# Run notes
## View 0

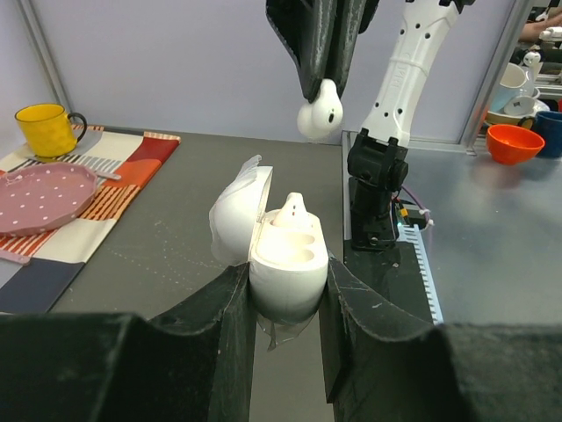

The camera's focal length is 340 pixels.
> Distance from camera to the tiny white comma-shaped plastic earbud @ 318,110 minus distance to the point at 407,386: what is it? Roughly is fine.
9 centimeters
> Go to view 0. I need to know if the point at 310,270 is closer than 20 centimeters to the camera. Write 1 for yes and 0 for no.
1
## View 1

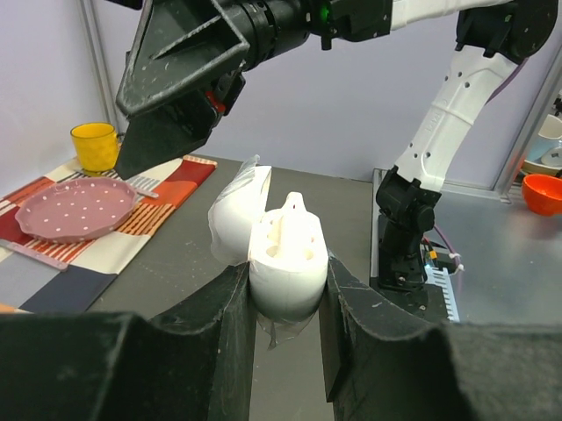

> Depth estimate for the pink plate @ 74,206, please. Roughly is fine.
64 centimeters
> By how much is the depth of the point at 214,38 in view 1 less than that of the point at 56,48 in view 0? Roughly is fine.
60 centimeters
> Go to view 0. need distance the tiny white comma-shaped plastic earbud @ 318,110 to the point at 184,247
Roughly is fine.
45 centimeters
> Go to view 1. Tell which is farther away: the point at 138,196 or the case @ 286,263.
the point at 138,196
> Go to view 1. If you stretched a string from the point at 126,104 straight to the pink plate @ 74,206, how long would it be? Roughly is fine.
56 centimeters
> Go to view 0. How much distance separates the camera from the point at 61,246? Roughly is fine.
52 centimeters
